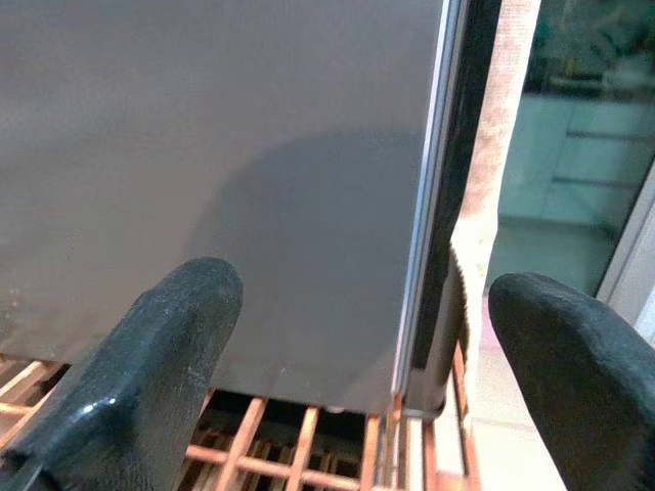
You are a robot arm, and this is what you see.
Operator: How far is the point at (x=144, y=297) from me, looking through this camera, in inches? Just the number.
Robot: 3
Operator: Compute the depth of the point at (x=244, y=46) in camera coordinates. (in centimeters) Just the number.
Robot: 19
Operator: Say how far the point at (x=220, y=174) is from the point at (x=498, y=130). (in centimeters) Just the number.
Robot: 14
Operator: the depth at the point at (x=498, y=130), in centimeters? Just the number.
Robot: 19
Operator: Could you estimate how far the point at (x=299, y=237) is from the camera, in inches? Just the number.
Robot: 9
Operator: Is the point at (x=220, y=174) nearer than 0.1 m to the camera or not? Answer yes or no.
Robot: no
